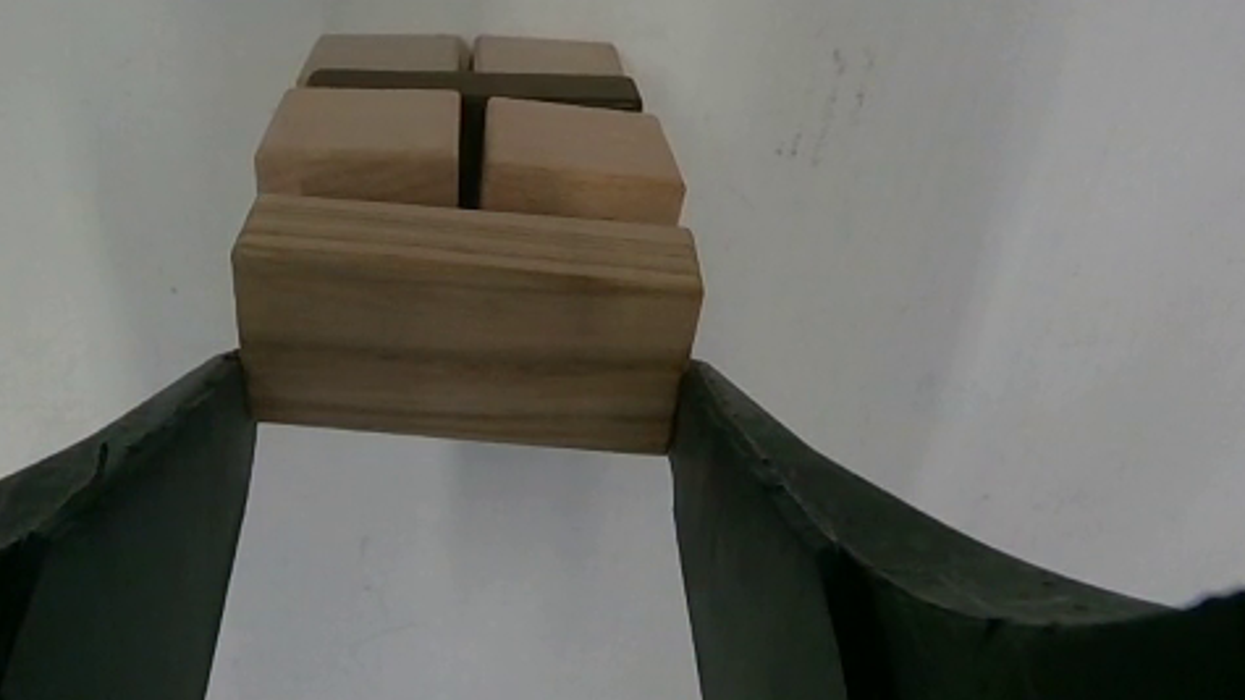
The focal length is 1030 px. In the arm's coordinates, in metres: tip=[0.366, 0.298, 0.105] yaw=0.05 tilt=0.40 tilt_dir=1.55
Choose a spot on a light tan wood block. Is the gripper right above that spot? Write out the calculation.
Light tan wood block: at (486, 326)
Spot straight below the gripper: (461, 376)
Error right in the image ≈ 0.004 m
Error up in the image ≈ 0.012 m
Image right, in the arm's axes = (cos(yaw), sin(yaw)) = (cos(0.05), sin(0.05)) = (0.999, 0.050)
Image up, in the arm's axes = (-sin(yaw), cos(yaw)) = (-0.050, 0.999)
Move = error right × image right + error up × image up = 0.004 × (0.999, 0.050) + 0.012 × (-0.050, 0.999) = (0.003, 0.012) m
Goal = tip + move = (0.366, 0.298) + (0.003, 0.012) = (0.369, 0.310) m
Length of the move = √(0.003² + 0.012²) = 0.012 m
Lined up (within 0.02 m)? 0.012 < 0.02, so yes
